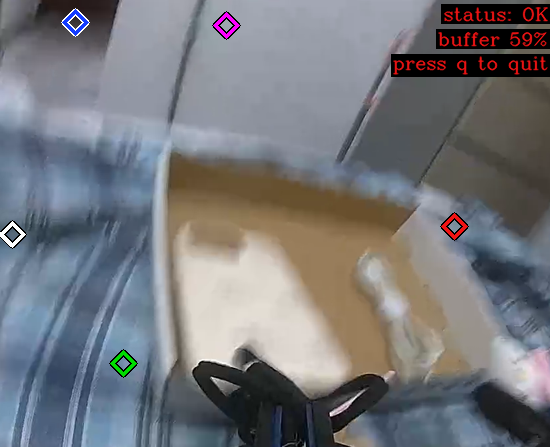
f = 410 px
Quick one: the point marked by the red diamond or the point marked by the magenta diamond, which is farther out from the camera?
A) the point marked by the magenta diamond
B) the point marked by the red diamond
A)
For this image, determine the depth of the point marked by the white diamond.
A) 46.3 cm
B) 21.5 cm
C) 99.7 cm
B)
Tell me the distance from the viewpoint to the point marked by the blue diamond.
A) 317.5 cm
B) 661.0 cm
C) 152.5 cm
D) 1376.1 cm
A)
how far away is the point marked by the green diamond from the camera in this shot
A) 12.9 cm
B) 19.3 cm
B)
